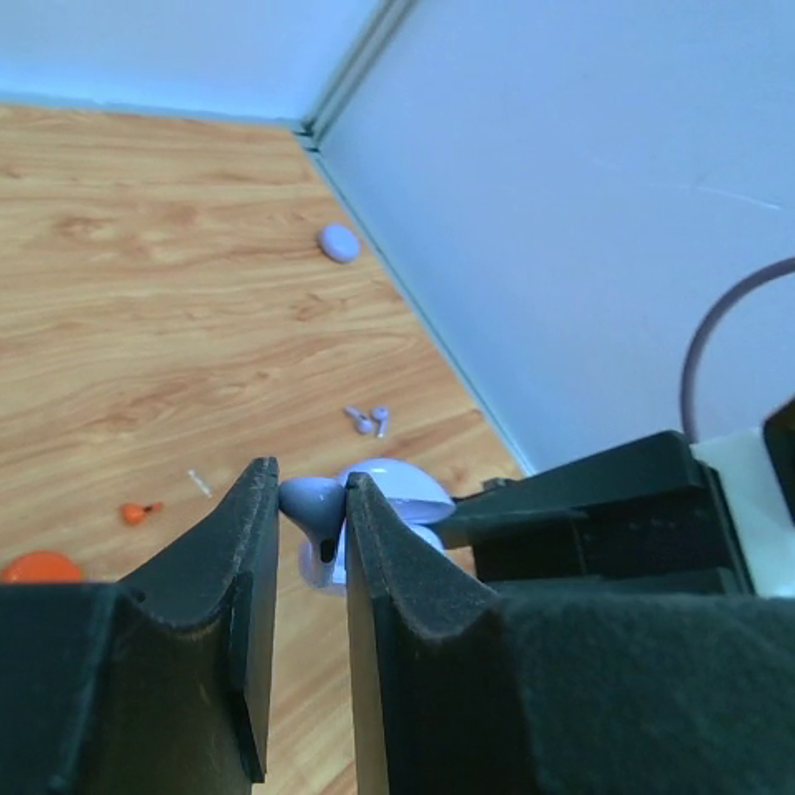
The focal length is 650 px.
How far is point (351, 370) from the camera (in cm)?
66.2
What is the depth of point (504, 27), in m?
0.72
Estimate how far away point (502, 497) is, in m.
0.23
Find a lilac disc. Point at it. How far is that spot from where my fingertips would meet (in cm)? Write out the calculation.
Where the fingertips would meet: pixel (311, 484), depth ≈ 14.9 cm
Lilac disc: pixel (340, 244), depth ≈ 74.5 cm
Ahead = object depth - fingertip depth = 74.5 - 14.9 = 59.6 cm
Right of the fingertips ≈ 3.0 cm
Down from the fingertips ≈ -20.1 cm
Distance = sqrt(ahead^2 + right^2 + down^2) = sqrt(59.6^2 + 3.0^2 + (-20.1)^2) = 63.0 cm
